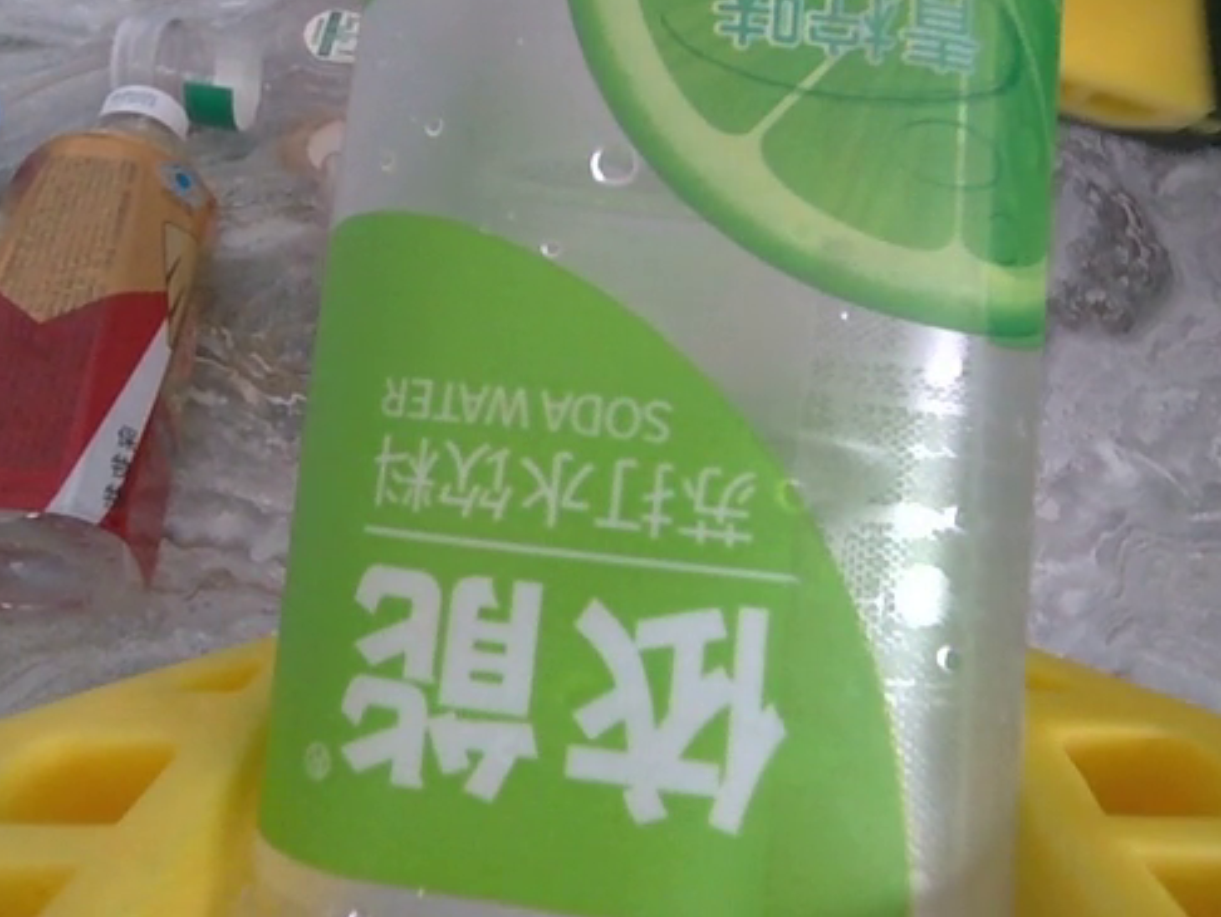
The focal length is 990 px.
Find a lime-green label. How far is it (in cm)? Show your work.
Pixel: (579, 682)
Edge pixels: (294, 541), (853, 607)
Size in the image = √((853 − 294)² + (607 − 541)²) = 563 px
Actual size ≈ 3.4 cm
Distance = focal length × actual size ÷ size in the image = 990 × 3.4 ÷ 563 = 6.0 cm
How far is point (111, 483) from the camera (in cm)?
25.2
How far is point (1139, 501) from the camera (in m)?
0.386
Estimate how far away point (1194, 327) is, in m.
0.454
